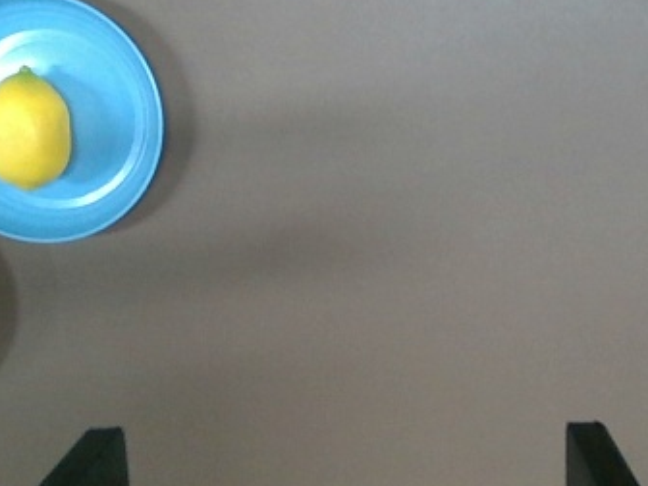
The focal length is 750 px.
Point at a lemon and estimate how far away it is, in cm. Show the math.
Pixel: (26, 130)
Endpoints: (25, 68), (25, 188)
Size in pixels = 188 - 68 = 120 px
True size ≈ 9.0 cm
Distance = focal length * true size / size in pixels = 750 * 9.0 / 120 = 56.2 cm
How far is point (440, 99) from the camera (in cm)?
59.8
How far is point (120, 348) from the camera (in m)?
0.638
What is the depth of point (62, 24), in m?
0.578
